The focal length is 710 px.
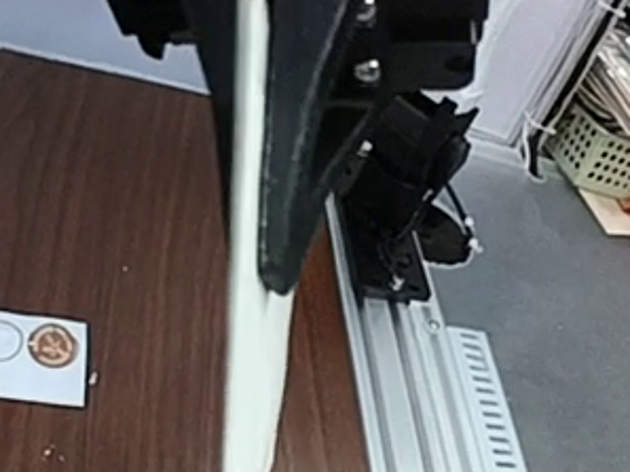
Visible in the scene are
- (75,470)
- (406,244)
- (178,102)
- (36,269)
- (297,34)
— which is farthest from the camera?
(178,102)

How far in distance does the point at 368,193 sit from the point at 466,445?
0.23 m

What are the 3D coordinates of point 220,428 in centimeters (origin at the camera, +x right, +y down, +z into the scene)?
(-5.7, 12.1, 43.4)

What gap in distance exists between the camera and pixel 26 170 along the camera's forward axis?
1.746 ft

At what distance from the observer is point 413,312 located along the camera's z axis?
578mm

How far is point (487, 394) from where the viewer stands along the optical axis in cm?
53.9

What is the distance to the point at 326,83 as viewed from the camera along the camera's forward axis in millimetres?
136

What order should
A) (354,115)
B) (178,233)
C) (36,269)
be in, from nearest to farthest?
(354,115)
(36,269)
(178,233)

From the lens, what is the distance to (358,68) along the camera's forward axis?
175 mm

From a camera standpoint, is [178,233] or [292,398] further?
[178,233]

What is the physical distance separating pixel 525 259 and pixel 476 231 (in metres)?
0.06

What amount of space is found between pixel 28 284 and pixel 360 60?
0.36 meters

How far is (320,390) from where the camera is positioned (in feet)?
1.59

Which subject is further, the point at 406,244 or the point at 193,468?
the point at 406,244

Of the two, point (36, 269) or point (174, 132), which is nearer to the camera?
point (36, 269)

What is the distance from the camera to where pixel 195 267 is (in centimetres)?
52.8

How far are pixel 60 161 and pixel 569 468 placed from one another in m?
0.47

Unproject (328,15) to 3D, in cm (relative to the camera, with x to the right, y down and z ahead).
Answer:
(0.3, -4.3, 13.6)

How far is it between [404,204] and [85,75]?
332mm

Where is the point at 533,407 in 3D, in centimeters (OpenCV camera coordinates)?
(17.7, 13.7, 54.6)

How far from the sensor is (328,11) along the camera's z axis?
13.6 cm

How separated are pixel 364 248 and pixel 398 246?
0.104ft

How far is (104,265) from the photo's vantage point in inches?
19.51
